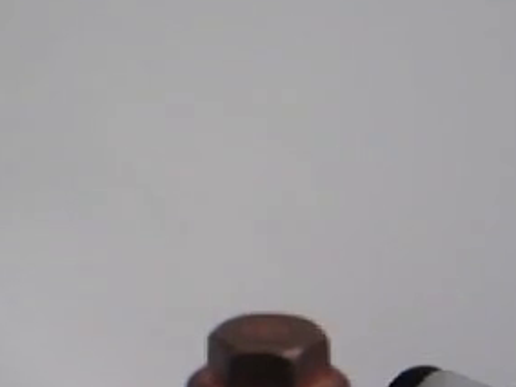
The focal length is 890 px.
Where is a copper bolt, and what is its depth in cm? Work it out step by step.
Position in the image: (266, 375)
Opposite edges: (202, 369), (335, 369)
Apparent size = 335 − 202 = 133 px
Real size ≈ 1.6 cm
Depth = focal length × real size ÷ apparent size = 890 × 1.6 ÷ 133 = 10.7 cm
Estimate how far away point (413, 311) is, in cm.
71.1
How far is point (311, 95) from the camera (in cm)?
73.7
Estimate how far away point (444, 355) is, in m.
0.71
